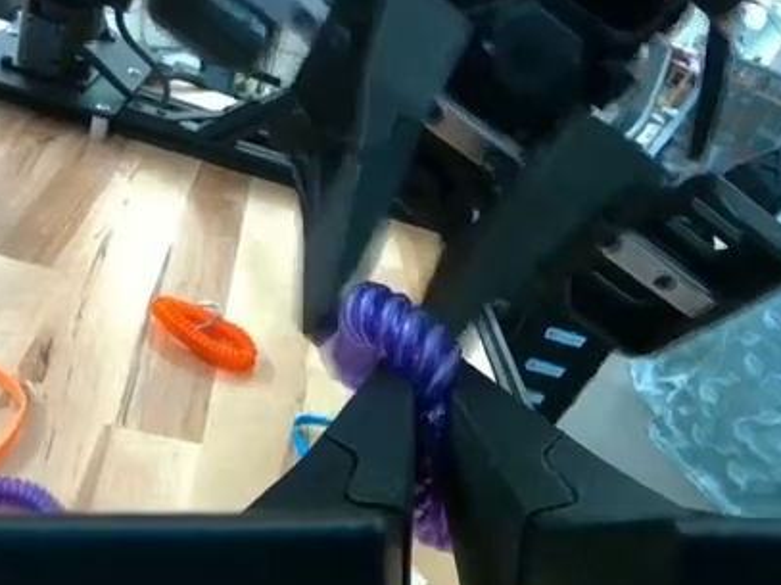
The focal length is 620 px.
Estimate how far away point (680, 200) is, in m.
0.17
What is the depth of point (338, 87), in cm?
15.0
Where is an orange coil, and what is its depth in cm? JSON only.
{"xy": [213, 338], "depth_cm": 33.5}
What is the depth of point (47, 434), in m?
0.26
